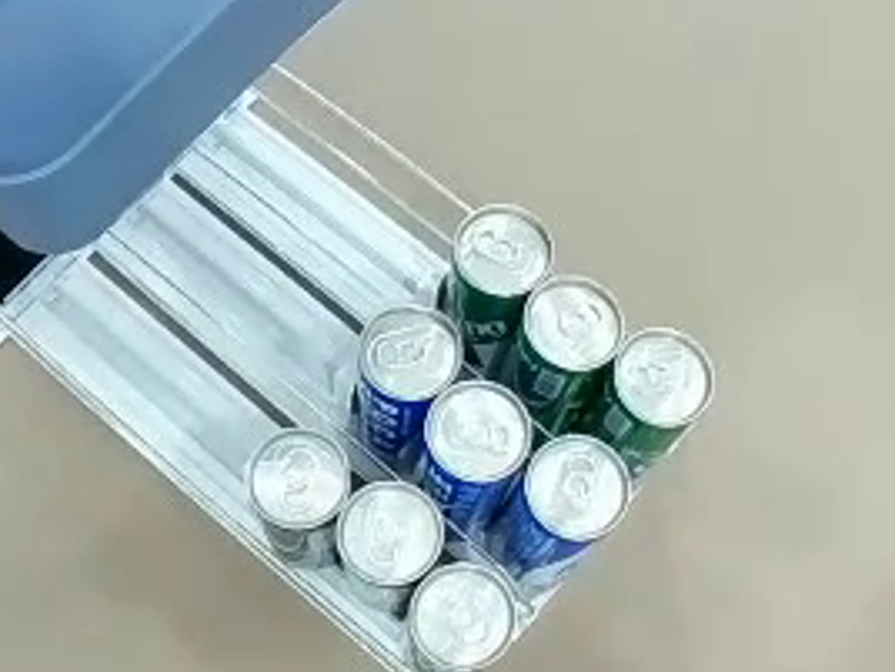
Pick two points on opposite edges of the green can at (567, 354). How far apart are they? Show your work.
Actual span ~ 4.5 cm
Edge pixels: (523, 331), (602, 373)
Span in the image = sqrt((602 - 523)**2 + (373 - 331)**2) = 89 px
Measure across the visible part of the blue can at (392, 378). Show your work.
Actual span ~ 3.9 cm
Edge pixels: (362, 362), (433, 400)
Span in the image = sqrt((433 - 362)**2 + (400 - 362)**2) = 81 px
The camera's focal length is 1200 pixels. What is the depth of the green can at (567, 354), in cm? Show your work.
Depth = focal length * actual span / span in the image = 1200 * 4.5 / 89 = 60.7 cm
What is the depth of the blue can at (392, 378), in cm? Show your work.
Depth = focal length * actual span / span in the image = 1200 * 3.9 / 81 = 57.8 cm
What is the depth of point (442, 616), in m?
0.56
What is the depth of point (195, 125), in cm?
53.0
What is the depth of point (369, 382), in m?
0.59
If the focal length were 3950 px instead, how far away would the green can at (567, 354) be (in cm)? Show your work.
Depth = focal length * actual span / span in the image = 3950 * 4.5 / 89 = 199.7 cm
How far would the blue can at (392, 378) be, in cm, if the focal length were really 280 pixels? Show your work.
Depth = focal length * actual span / span in the image = 280 * 3.9 / 81 = 13.5 cm
